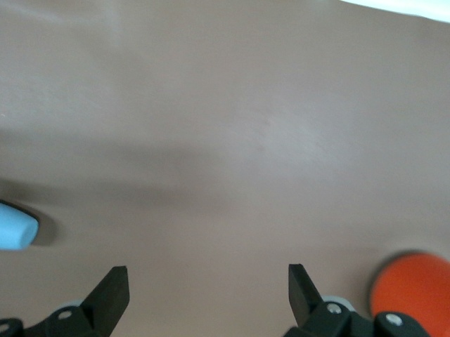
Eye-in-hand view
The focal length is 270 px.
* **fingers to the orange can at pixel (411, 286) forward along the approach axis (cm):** 25.5
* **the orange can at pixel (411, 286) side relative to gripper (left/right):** right
